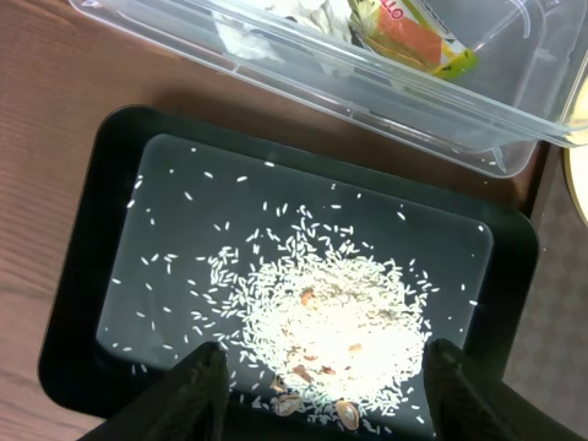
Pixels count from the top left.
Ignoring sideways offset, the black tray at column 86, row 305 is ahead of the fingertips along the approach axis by 13.9cm.
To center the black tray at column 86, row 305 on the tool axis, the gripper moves 15.5cm left and 9.3cm down.
